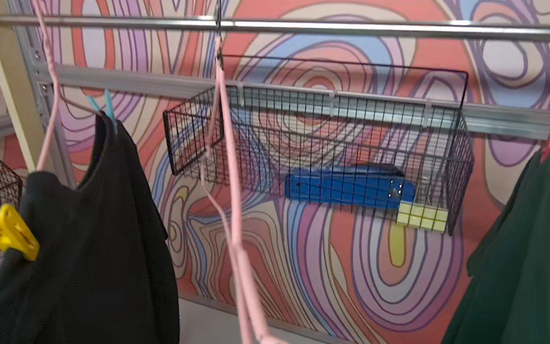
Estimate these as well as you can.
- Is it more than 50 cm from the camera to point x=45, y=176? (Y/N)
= N
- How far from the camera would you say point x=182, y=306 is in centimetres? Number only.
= 78.9
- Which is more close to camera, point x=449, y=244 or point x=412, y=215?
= point x=412, y=215
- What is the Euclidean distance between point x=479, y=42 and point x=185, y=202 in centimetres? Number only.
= 59.3
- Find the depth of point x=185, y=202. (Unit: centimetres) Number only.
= 76.5
